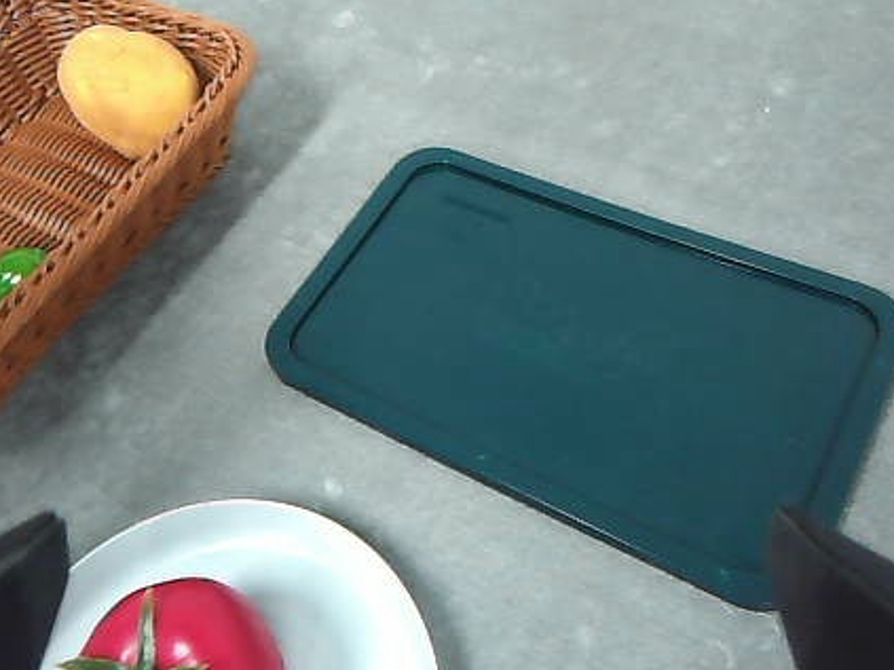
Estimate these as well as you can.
Query: How long does the tray at pixel column 660, row 383 measure from end to end?
1: 17.9 in 2: 10.5 in
Result: 2: 10.5 in
